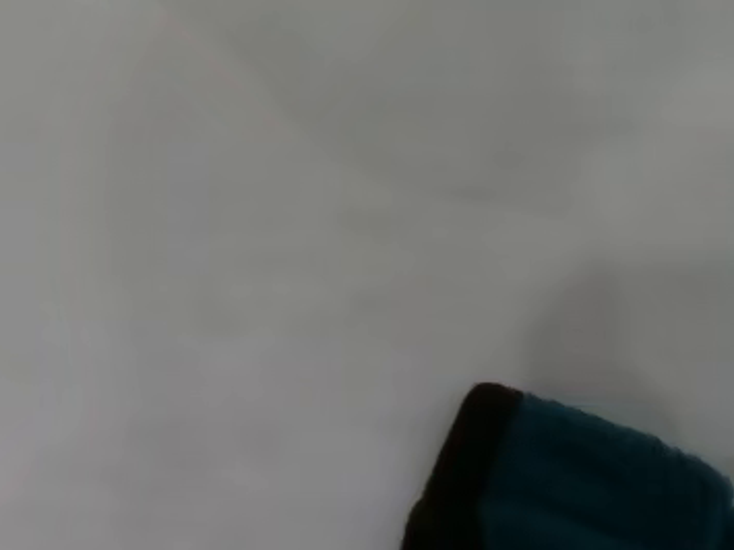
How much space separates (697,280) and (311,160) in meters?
0.094

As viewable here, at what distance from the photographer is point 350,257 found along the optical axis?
29.1cm

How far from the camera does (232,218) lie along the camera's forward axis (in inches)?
11.34

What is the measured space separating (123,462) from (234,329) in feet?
0.138

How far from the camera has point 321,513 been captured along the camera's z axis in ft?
0.989

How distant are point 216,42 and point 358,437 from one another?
0.098 metres

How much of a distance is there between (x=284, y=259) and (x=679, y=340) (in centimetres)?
9.4

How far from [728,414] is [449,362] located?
0.066m

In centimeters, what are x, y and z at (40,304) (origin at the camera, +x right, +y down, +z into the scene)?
(-7.6, 0.7, 29.0)

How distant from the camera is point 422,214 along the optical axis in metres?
0.290

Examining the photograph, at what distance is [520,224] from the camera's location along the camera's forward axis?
0.291 m

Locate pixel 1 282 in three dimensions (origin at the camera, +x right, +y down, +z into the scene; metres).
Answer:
(-0.085, 0.002, 0.289)

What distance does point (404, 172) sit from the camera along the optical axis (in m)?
0.288

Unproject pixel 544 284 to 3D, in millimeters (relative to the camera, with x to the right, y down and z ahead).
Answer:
(41, 2, 293)

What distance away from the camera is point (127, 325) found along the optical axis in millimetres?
292

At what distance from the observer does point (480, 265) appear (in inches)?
11.50

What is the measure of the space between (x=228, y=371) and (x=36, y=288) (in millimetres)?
49

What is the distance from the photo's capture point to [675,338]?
0.972ft
